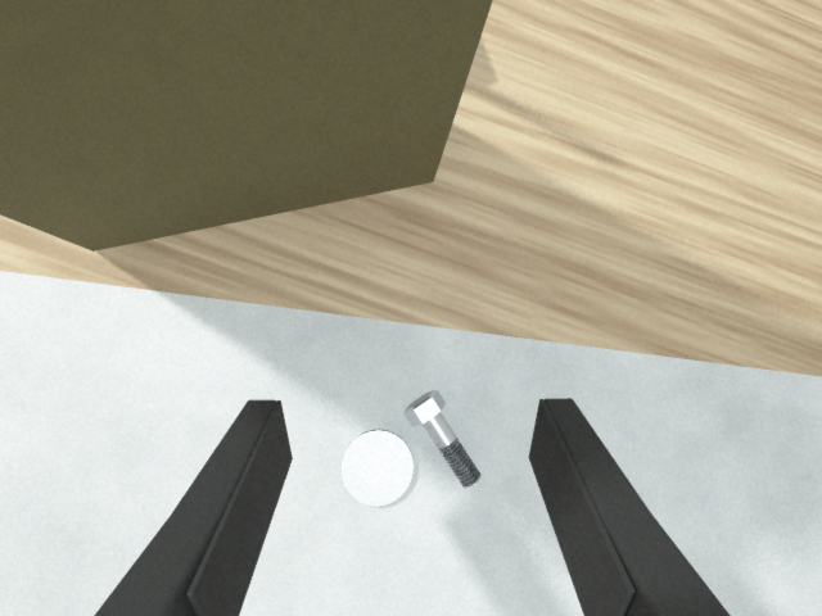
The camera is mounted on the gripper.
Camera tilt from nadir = 10 deg
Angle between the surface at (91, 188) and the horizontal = 90 deg
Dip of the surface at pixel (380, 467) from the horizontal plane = 0 deg
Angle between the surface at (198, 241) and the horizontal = 0 deg
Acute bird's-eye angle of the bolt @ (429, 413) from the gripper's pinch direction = 57 deg
